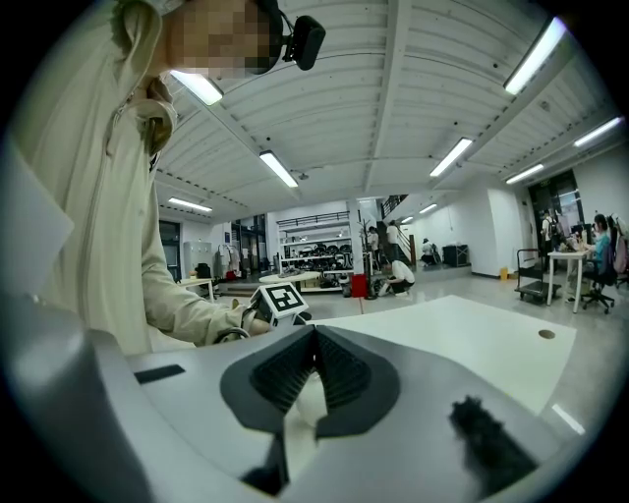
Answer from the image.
Query: Say which is nearer to the lens: the point at [247, 176] or the point at [272, 114].
Result: point at [272, 114]
Query: If you measured from the camera, would the point at [325, 141] or the point at [238, 174] be closer?
Result: point at [325, 141]
Query: Quick check: how far is the point at [325, 141] from the point at [288, 239], in m? Just the number.
Result: 2.75
Query: How distant is the point at [272, 114] from the point at [366, 130], in m? Just the number.
Result: 1.33
Query: What is the true 3D distance from the point at [247, 176] to the point at [341, 272], in m? Just the number.
Result: 3.02
Query: Measured from the camera, is the point at [366, 130] farther than the point at [341, 272]? (Y/N)
Result: N
